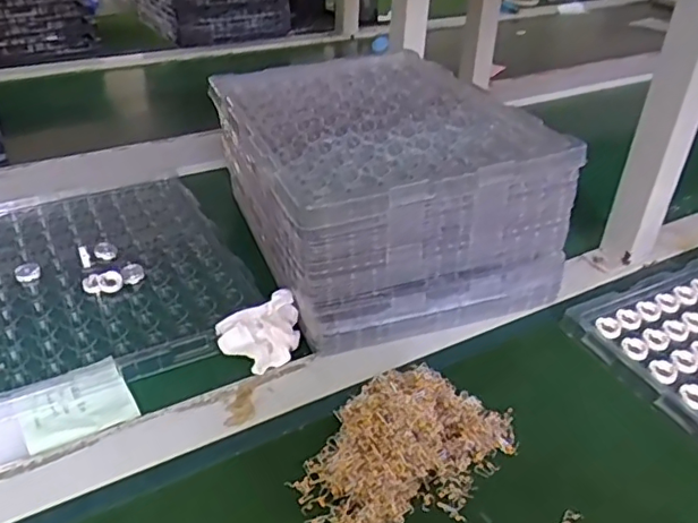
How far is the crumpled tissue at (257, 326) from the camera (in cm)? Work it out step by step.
Edges: (221, 352), (298, 311)
Real size ~ 7.7 cm
Size in the image = sqrt((298 - 221)**2 + (352 - 311)**2) = 87 px
Focal length ~ 640 px
Depth = focal length * real size / size in the image = 640 * 7.7 / 87 = 56.6 cm
